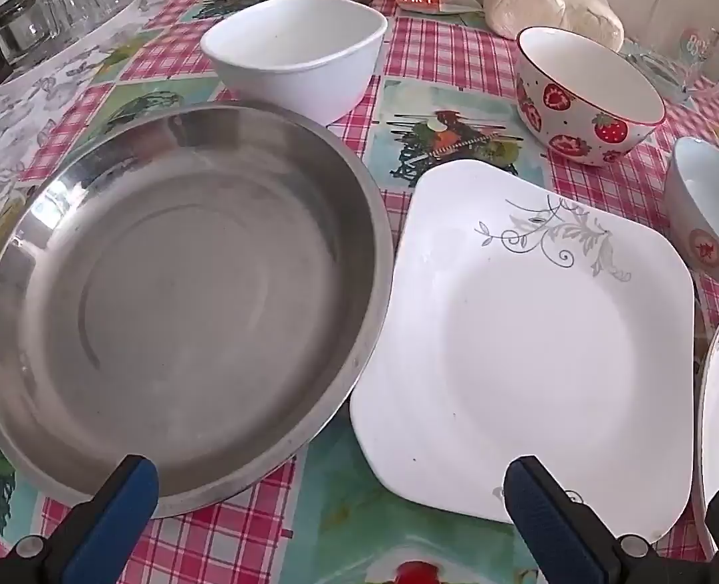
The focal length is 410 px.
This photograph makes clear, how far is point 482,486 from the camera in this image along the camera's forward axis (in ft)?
0.471

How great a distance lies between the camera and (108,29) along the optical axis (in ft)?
1.239

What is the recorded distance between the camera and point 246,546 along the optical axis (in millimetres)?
143

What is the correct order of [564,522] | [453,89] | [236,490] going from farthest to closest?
[453,89], [236,490], [564,522]

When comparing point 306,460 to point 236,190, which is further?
point 236,190

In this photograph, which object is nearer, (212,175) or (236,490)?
(236,490)

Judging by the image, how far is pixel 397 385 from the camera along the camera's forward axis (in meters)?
0.160

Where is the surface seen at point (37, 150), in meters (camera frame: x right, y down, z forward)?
(-0.288, -0.142, 0.274)

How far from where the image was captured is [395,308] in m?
0.173

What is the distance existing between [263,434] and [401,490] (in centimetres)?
6.5

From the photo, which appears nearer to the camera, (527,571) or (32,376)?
(527,571)

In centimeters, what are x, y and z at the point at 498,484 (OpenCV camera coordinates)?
(5.8, 7.6, 14.7)

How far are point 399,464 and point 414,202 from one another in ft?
0.393

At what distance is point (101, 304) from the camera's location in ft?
0.659

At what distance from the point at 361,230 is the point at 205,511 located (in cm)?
14.6

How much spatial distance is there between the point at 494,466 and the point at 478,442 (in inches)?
0.51

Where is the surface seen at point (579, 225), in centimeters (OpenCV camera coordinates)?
(12.3, -4.0, 20.5)

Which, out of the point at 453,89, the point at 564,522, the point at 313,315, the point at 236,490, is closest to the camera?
the point at 564,522

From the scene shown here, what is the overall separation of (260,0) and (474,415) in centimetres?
46.4

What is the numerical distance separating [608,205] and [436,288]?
0.154m

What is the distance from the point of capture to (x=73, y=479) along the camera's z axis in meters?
0.134

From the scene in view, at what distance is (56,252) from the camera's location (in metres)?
0.211

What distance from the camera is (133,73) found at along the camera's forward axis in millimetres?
314
